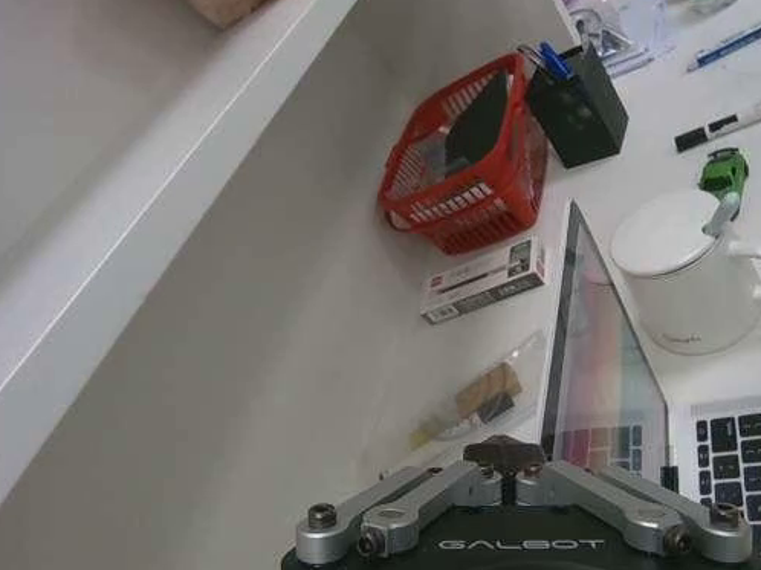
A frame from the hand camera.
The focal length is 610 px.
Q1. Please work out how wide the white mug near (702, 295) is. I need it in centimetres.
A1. 11.9 cm

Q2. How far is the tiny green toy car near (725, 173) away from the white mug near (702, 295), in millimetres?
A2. 181 mm

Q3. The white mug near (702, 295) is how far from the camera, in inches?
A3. 16.6 in

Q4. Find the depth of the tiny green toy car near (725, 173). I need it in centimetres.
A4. 54.4 cm

